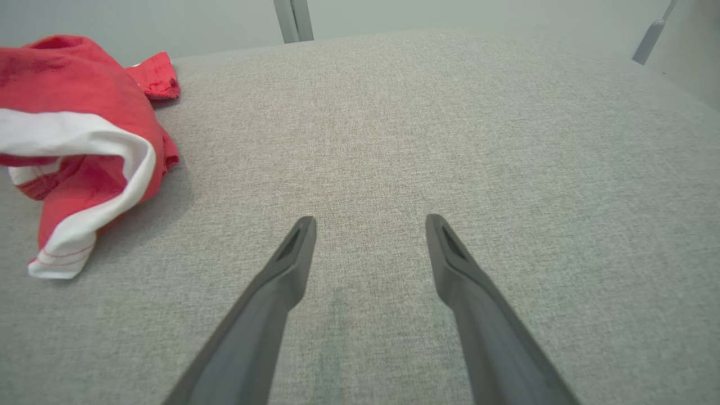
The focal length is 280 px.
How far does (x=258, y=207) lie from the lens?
0.545ft

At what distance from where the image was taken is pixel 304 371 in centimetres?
11.6

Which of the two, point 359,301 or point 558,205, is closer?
point 359,301

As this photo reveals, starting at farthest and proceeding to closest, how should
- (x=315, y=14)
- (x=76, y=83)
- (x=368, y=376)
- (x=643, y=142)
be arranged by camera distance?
1. (x=315, y=14)
2. (x=643, y=142)
3. (x=76, y=83)
4. (x=368, y=376)

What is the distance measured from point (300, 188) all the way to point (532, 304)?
0.136 m

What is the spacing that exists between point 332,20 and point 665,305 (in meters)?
0.749

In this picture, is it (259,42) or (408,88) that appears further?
(259,42)

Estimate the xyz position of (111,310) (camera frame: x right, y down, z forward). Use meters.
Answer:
(-0.125, 0.055, 0.135)

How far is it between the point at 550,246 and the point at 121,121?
0.236m

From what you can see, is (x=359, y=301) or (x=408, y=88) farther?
(x=408, y=88)

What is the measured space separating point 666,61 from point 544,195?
1147 mm

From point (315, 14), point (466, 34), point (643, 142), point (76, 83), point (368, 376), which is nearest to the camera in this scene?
point (368, 376)

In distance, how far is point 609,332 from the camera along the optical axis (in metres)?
0.115

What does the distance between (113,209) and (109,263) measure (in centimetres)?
3.4

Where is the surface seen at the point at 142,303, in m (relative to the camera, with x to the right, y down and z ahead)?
(-0.109, 0.051, 0.136)

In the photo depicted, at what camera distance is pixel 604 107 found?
21.3 cm

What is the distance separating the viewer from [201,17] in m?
0.616

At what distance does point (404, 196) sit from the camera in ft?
0.540

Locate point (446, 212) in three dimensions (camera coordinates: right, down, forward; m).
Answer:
(0.049, 0.006, 0.156)

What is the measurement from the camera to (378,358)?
11.7 centimetres

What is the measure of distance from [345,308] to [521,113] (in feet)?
0.630

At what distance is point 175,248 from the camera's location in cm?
15.3

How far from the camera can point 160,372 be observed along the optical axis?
119 mm
